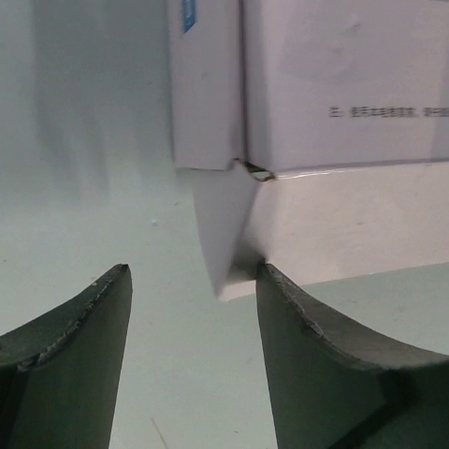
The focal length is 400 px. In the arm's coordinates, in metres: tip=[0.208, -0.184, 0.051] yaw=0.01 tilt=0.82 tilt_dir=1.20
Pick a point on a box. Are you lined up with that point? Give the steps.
Box: pixel (401, 161)
Where the gripper would land if it went straight down: (160, 255)
Offset right in the picture ≈ 0.048 m
Offset up in the picture ≈ 0.041 m
Picture right, in the arm's axes = (cos(yaw), sin(yaw)) = (cos(0.01), sin(0.01)) = (1.000, 0.010)
Picture up, in the arm's axes = (-sin(yaw), cos(yaw)) = (-0.010, 1.000)
Move = offset right × picture right + offset up × picture up = 0.048 × (1.000, 0.010) + 0.041 × (-0.010, 1.000) = (0.048, 0.041) m
Target = tip + move = (0.208, -0.184) + (0.048, 0.041) = (0.256, -0.143) m
Length of the move = √(0.048² + 0.041²) = 0.063 m
Lined up (within 0.02 m)? 0.063 ≥ 0.02, so no
